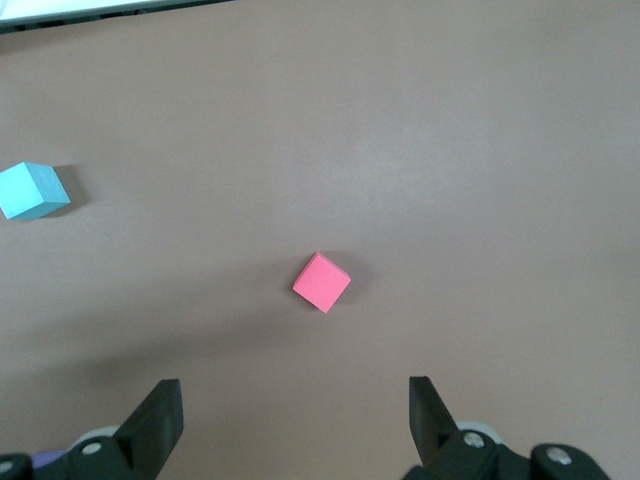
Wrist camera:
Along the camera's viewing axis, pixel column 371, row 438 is 0.618 metres out.
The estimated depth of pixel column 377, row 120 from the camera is 0.583 metres.
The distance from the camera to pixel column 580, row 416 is 0.615 metres.
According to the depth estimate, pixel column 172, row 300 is 0.602 metres from the camera.
